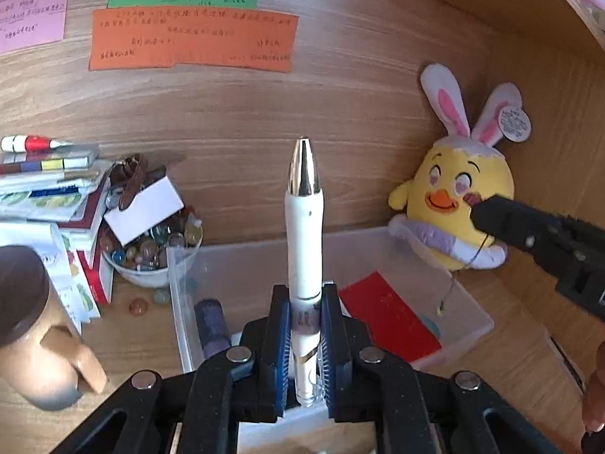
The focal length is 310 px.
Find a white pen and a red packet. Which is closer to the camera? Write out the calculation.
White pen: at (302, 198), depth ≈ 8.6 cm
Red packet: at (395, 328), depth ≈ 27.3 cm
Compare the depths: 8.6 < 27.3
Closer to the camera: white pen
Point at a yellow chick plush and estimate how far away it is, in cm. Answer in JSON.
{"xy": [462, 171], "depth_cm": 34.6}
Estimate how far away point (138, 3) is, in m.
0.204
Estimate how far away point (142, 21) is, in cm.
21.8
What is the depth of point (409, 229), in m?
0.375
